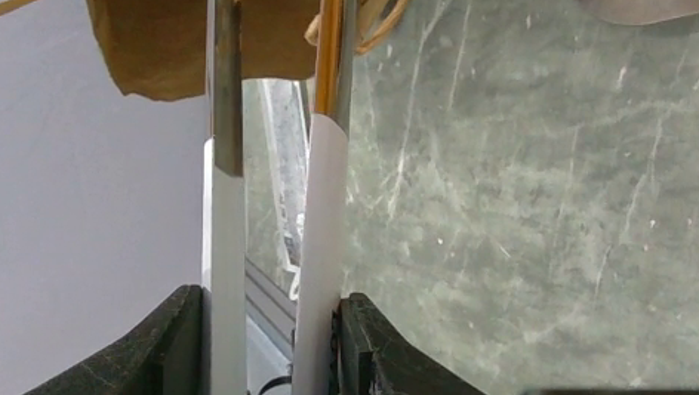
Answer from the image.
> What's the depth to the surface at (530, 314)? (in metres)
~0.281m
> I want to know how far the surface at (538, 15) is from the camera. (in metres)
~0.249m
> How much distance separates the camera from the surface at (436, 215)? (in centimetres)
~33.2cm
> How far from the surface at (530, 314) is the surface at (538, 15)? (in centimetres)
~12.3cm
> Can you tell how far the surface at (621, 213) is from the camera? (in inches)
~9.1in
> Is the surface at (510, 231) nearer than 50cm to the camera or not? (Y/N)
Y
